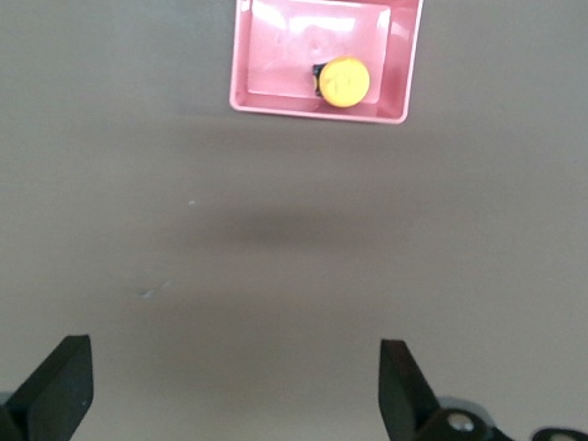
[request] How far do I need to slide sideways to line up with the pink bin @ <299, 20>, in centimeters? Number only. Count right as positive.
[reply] 3.8
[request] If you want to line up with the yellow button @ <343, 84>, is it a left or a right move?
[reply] right
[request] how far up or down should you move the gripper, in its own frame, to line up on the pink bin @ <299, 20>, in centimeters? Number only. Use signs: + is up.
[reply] 16.6
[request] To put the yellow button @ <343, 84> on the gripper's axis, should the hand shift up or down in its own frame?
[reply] up
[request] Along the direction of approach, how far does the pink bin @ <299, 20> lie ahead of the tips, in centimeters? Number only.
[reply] 30.4
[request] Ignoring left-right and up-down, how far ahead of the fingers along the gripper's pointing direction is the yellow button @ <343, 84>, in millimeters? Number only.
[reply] 230
